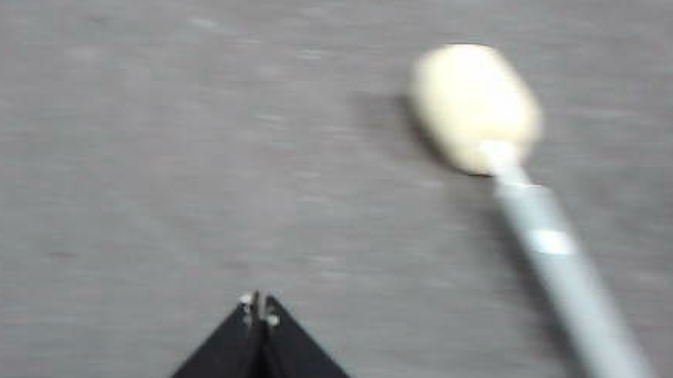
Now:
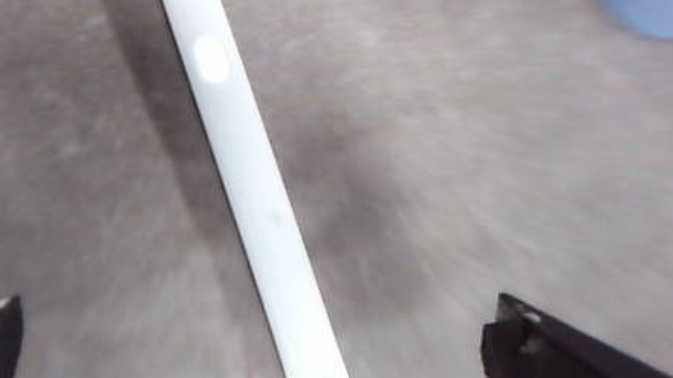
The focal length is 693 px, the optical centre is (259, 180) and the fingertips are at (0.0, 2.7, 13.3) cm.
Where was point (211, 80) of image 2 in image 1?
[553, 252]
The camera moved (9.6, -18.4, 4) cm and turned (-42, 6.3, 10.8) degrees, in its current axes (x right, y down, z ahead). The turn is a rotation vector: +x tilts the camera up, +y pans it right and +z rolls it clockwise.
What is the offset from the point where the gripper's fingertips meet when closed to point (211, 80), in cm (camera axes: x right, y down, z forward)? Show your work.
Match in image 1: (553, 252)
Lens distortion: small
With the camera's turn undone = (553, 252) rotated by (42, -6.3, -10.8) degrees = (481, -382)
Parallax in y = -382 − 80 = -462 px
Pixels from centre = -382 − 180 = -562 px
Depth = (focal length × move down − pixels from centre × move ahead) / parallax = (693 × (-18.4) − (-562) × 4) / (-462) = (-12751.2 − (-2248)) / (-462) = -10503.2 / (-462) = 22.7 cm
Right of the camera = (x − centre x) × depth / focal length = (211 − 259) × 22.7 / 693 = -1.6 cm
Down from the camera = (y − centre y) × depth / focal length = (80 − 180) × 22.7 / 693 = -3.3 cm
Offset = (right, down, depth) − fingertips = (-1.6, -3.3, 22.7) − (0.0, 2.7, 13.3) = (-1.6, -6.0, 9.4) cm
If I closed now, would that point be between the fingertips? no
